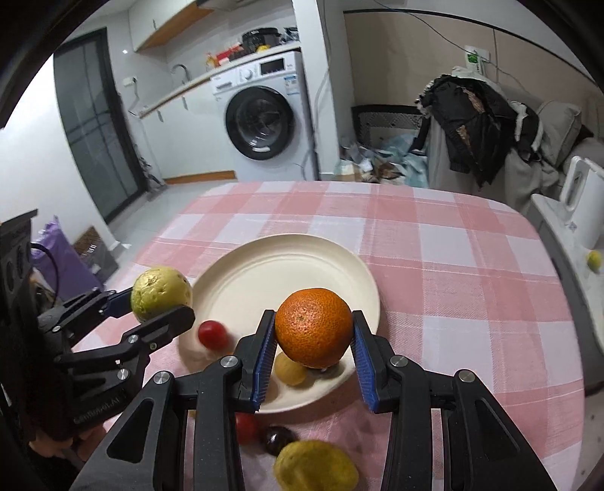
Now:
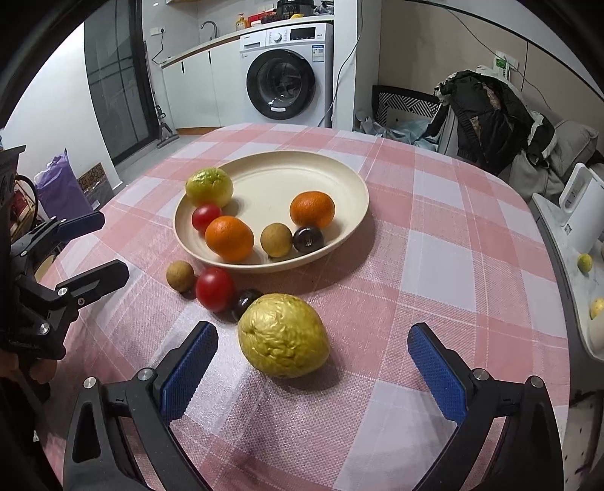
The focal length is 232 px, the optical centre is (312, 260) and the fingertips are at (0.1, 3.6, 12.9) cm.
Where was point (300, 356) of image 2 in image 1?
out of view
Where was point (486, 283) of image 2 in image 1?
[504, 355]
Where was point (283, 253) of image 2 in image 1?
[300, 382]
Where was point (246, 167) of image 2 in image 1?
[239, 260]
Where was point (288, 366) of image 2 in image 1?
out of view
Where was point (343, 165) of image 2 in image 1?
[343, 249]
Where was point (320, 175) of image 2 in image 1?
[321, 260]
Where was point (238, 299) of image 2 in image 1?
[265, 435]
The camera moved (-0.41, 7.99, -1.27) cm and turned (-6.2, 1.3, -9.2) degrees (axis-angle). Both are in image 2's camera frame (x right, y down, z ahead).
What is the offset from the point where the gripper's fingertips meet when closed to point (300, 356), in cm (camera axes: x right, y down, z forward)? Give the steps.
Match in image 1: out of view, so can't triangulate
Depth ≈ 11.0 cm
Right of the camera ≈ -0.6 cm
Down from the camera ≈ 4.9 cm
Offset = (right, down, depth) − fingertips = (-0.6, 4.9, 11.0) − (0.1, 3.6, 12.9) = (-0.7, 1.3, -1.9) cm
Between the fingers? yes
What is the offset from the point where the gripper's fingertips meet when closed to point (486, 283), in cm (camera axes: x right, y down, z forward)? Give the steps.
Match in image 1: (504, 355)
Lens distortion: too large to triangulate
Depth ≈ 17.7 cm
Right of the camera ≈ 16.9 cm
Down from the camera ≈ 2.2 cm
Offset = (right, down, depth) − fingertips = (16.9, 2.2, 17.7) − (0.1, 3.6, 12.9) = (16.8, -1.4, 4.8) cm
Between the fingers? no
